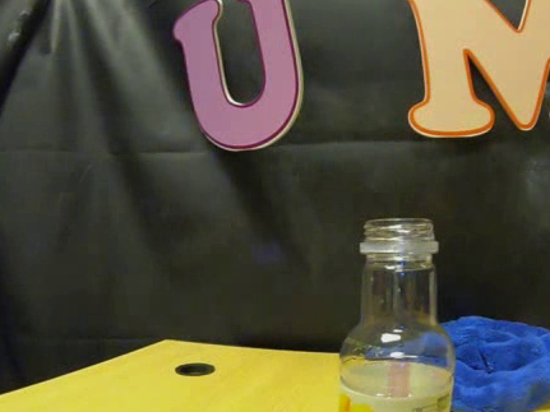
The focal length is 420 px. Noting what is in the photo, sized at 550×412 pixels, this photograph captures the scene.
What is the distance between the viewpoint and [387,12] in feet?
1.76

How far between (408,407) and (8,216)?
774mm

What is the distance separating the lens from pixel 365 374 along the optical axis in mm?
171

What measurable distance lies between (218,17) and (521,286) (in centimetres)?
66.5

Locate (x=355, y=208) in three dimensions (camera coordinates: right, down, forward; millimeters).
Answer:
(107, 3, 538)

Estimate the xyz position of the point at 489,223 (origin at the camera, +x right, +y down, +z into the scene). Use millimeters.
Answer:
(279, 20, 481)

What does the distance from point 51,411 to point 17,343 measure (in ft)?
1.46

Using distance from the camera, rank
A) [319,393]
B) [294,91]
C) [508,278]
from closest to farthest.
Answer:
[319,393]
[508,278]
[294,91]

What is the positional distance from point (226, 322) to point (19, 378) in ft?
1.65

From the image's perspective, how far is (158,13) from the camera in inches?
26.89

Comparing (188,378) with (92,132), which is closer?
(188,378)

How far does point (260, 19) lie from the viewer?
1.966ft

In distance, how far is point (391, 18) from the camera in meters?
0.54

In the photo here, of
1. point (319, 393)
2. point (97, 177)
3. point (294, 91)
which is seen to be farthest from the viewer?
point (97, 177)

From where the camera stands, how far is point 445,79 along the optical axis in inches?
19.73

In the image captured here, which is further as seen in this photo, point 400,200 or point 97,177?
point 97,177

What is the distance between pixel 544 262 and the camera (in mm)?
454

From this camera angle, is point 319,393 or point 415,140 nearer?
point 319,393

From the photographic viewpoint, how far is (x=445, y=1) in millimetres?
509

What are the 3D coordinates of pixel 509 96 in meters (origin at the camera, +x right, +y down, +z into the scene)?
(0.311, -0.179, 0.470)

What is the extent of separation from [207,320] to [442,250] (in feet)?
1.21

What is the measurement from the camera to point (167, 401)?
0.38 meters

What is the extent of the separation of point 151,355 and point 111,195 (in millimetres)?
311
